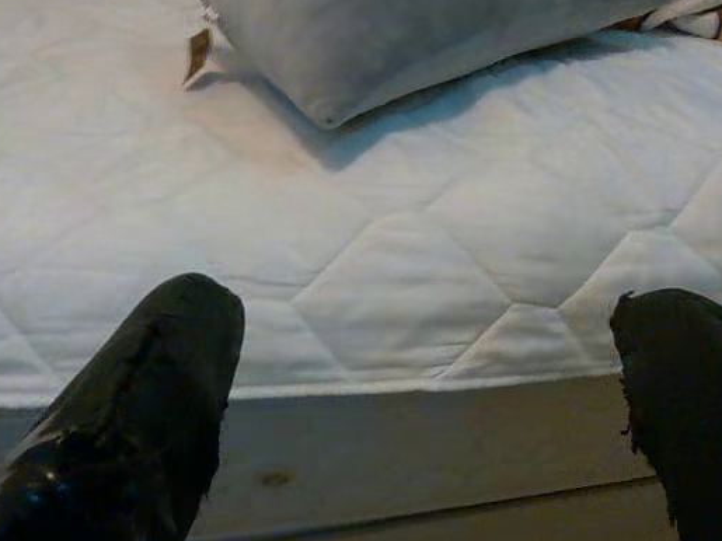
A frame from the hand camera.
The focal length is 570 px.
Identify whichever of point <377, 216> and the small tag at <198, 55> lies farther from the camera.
The small tag at <198, 55>.
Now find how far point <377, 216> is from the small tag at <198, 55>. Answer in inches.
9.5 in.
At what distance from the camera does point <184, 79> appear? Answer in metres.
0.523 m.
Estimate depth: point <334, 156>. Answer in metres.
0.427 m.
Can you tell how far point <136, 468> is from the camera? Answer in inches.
2.5 in.
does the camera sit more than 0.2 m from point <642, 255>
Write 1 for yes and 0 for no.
1
